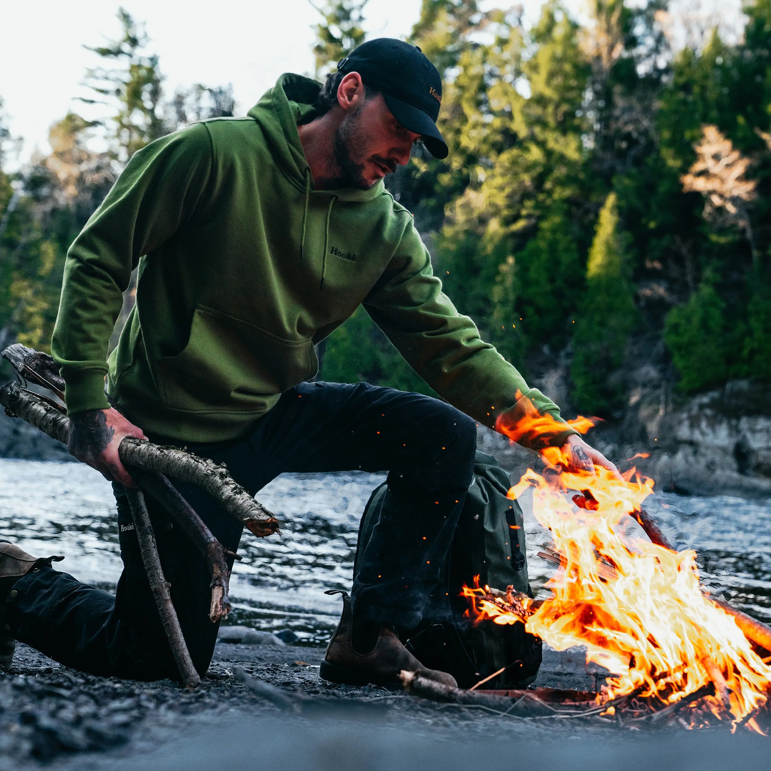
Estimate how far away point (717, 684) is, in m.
2.34
